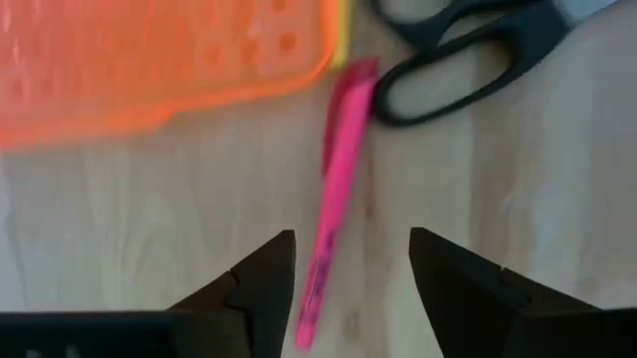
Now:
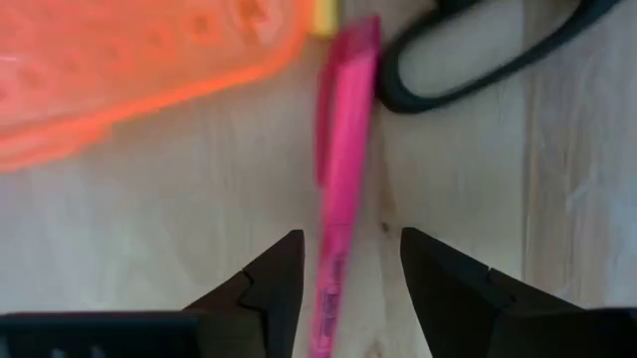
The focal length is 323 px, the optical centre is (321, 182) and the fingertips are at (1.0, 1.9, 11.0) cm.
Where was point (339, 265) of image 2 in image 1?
[332, 240]
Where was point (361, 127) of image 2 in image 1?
[357, 139]
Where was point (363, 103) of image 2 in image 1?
[360, 121]
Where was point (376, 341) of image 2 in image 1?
[356, 308]
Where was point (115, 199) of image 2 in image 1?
[153, 180]
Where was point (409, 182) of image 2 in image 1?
[390, 180]
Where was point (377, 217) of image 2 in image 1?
[365, 204]
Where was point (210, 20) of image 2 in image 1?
[259, 47]
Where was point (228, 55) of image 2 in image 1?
[268, 73]
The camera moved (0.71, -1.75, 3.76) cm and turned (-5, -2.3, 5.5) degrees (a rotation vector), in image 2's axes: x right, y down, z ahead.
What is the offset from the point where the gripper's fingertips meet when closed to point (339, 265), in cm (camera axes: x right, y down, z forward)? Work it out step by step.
In image 1: (332, 240)
Lens distortion: small
Without the rotation = (332, 240) rotated by (5, 2.3, -5.5) degrees = (349, 210)
Parallax in y = 210 − 265 = -55 px
Pixels from centre = 210 − 182 = 28 px
Depth = (focal length × move down − pixels from centre × move ahead) / parallax = (323 × (-1.75) − 28 × 3.76) / (-55) = (-565.25 − 105.28) / (-55) = -670.53 / (-55) = 12.2 cm
Right of the camera = (x − centre x) × depth / focal length = (339 − 321) × 12.2 / 323 = 0.7 cm
Down from the camera = (y − centre y) × depth / focal length = (265 − 182) × 12.2 / 323 = 3.1 cm
Offset = (right, down, depth) − fingertips = (0.7, 3.1, 12.2) − (1.0, 1.9, 11.0) = (-0.3, 1.2, 1.2) cm
Would the fingertips close on that exact spot? maybe
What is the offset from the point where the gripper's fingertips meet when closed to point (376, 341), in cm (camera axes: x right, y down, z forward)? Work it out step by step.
In image 1: (356, 308)
Lens distortion: small
Without the rotation = (356, 308) rotated by (5, 2.3, -5.5) degrees = (378, 273)
Parallax in y = 273 − 341 = -68 px
Pixels from centre = 273 − 182 = 91 px
Depth = (focal length × move down − pixels from centre × move ahead) / parallax = (323 × (-1.75) − 91 × 3.76) / (-68) = (-565.25 − 342.16) / (-68) = -907.41 / (-68) = 13.3 cm
Right of the camera = (x − centre x) × depth / focal length = (376 − 321) × 13.3 / 323 = 2.3 cm
Down from the camera = (y − centre y) × depth / focal length = (341 − 182) × 13.3 / 323 = 6.5 cm
Offset = (right, down, depth) − fingertips = (2.3, 6.5, 13.3) − (1.0, 1.9, 11.0) = (1.3, 4.6, 2.3) cm
Would the fingertips close on that exact spot? no
